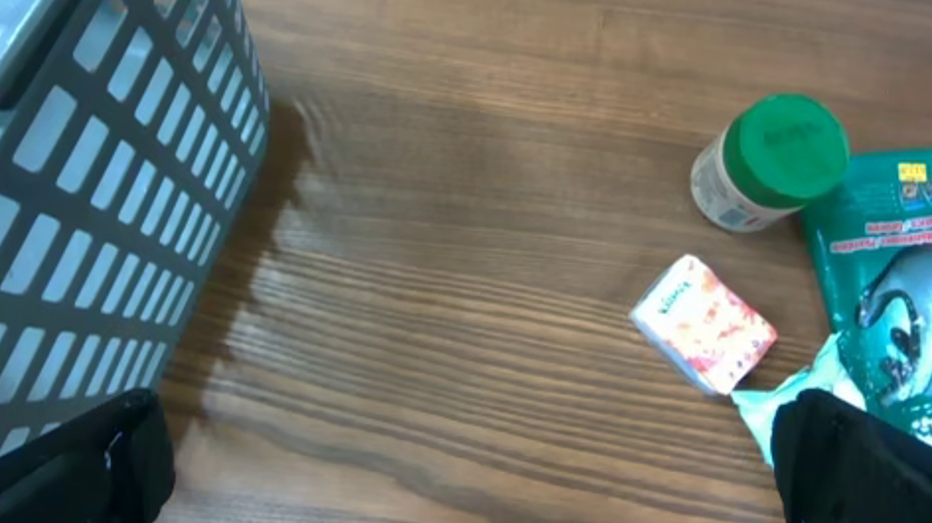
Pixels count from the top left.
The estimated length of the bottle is 9.8 centimeters.
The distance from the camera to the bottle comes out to 36.7 centimeters.
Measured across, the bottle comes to 6.5 centimeters.
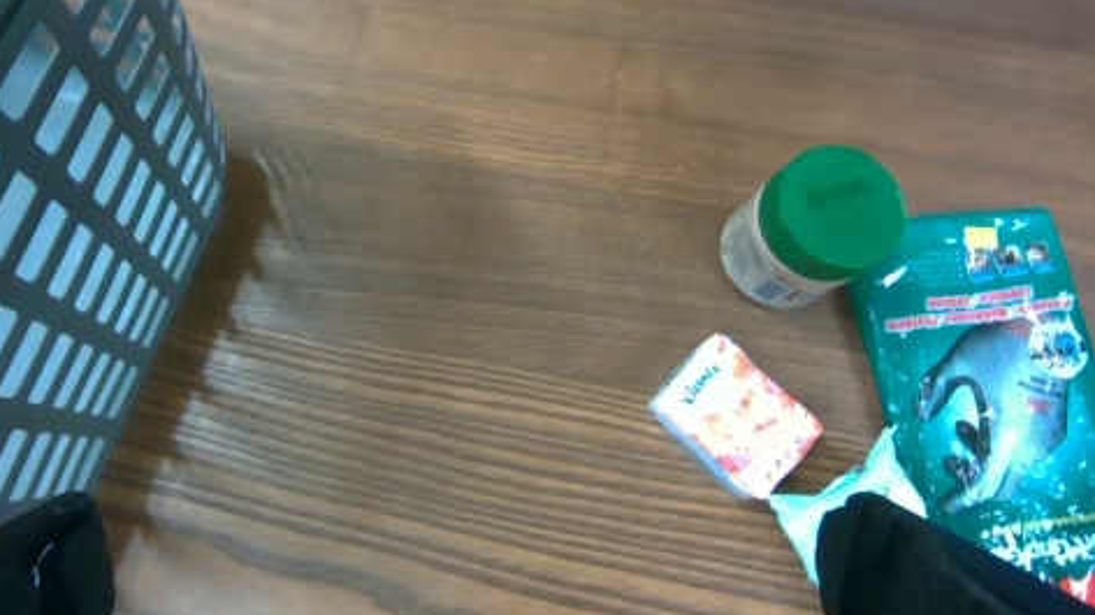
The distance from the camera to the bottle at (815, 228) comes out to 36.7 centimeters.
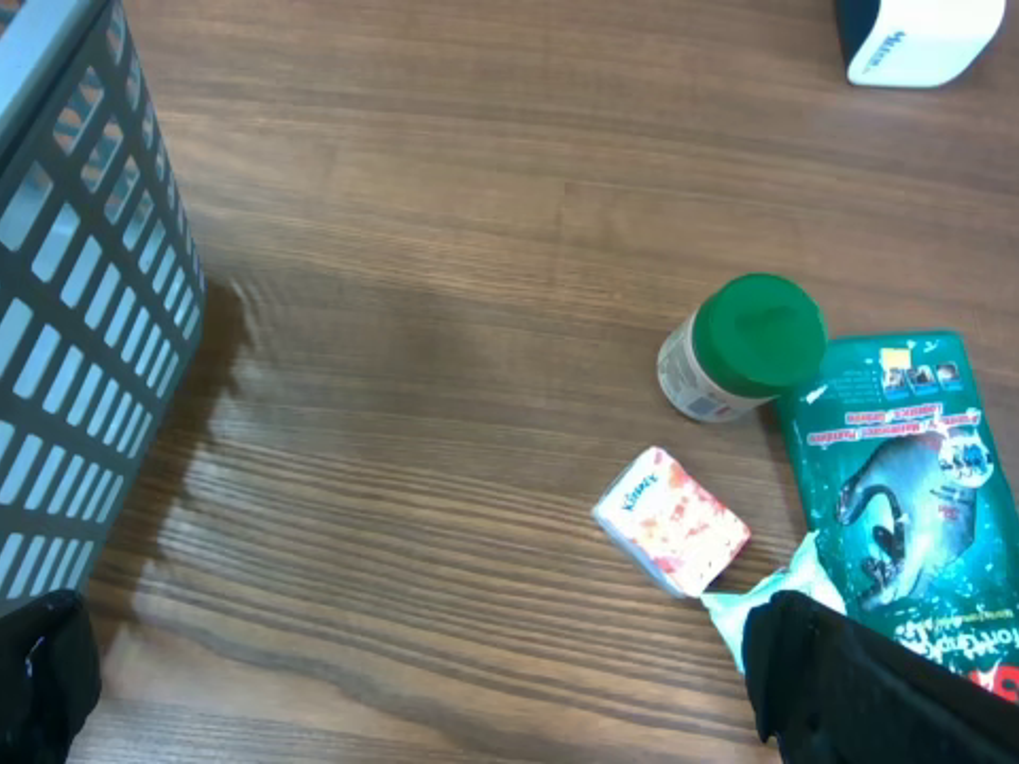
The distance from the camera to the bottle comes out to 36.7 centimeters.
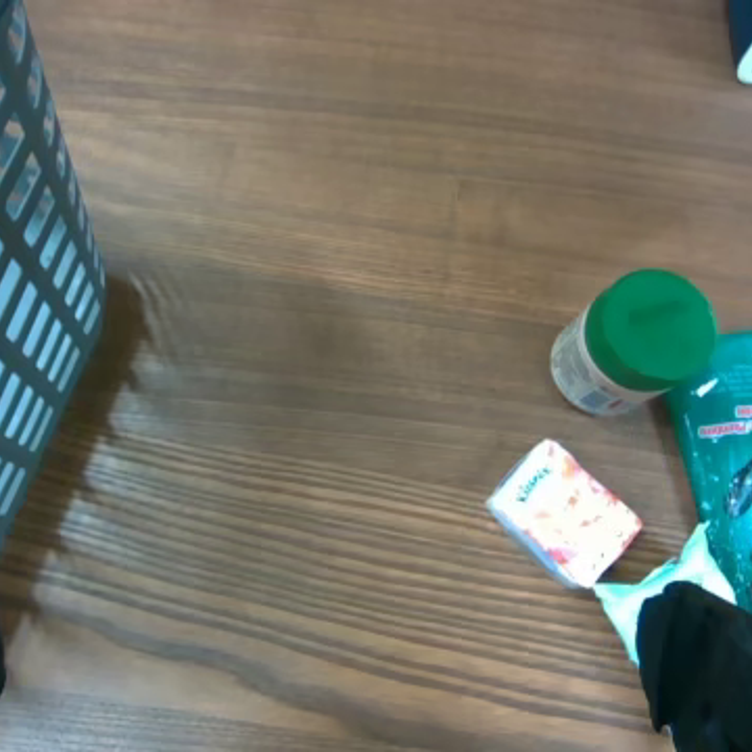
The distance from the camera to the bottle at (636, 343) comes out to 36.7 centimeters.
